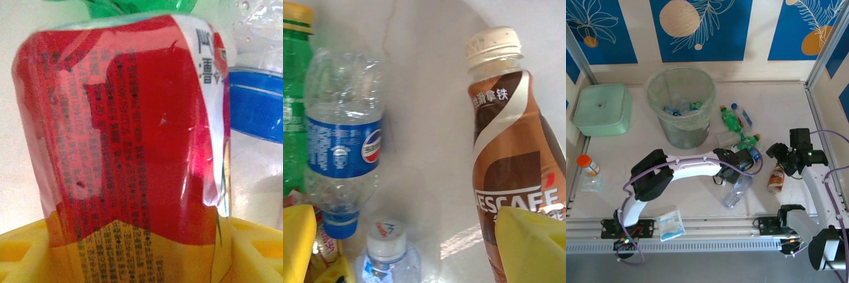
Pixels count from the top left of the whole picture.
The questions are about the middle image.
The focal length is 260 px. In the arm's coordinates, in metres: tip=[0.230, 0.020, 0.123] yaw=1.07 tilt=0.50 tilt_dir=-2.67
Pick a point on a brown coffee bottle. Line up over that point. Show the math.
Brown coffee bottle: pixel (514, 153)
Going straight down, the gripper lands at: (465, 146)
Gap right in the image ≈ 0.035 m
Gap up in the image ≈ 0.011 m, ignoring height (the point only appears below the landing spot because of the viewpoint)
Image right, in the arm's axes = (cos(yaw), sin(yaw)) = (cos(1.07), sin(1.07)) = (0.480, 0.877)
Image up, in the arm's axes = (-sin(yaw), cos(yaw)) = (-0.877, 0.480)
Move = gap right × image right + gap up × image up = 0.035 × (0.480, 0.877) + 0.011 × (-0.877, 0.480) = (0.007, 0.036) m
New position = tip + move = (0.230, 0.020) + (0.007, 0.036) = (0.237, 0.056) m
Distance to move = √(0.007² + 0.036²) = 0.037 m
Lined up before moving (within 0.02 m)? 0.037 ≥ 0.02, so no
